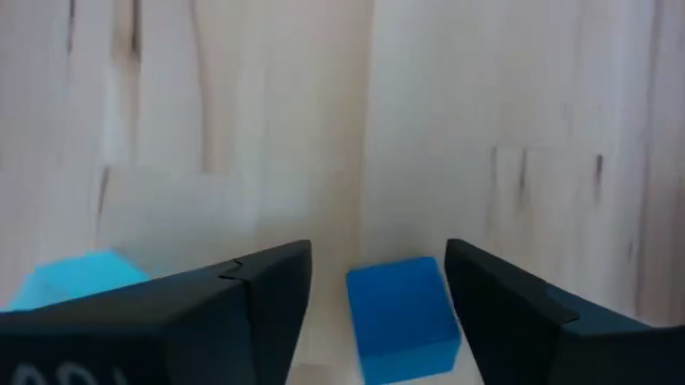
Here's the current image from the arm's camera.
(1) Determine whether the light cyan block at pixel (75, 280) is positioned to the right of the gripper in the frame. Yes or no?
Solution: no
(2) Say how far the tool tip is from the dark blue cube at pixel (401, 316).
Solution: I estimate 1.9 cm.
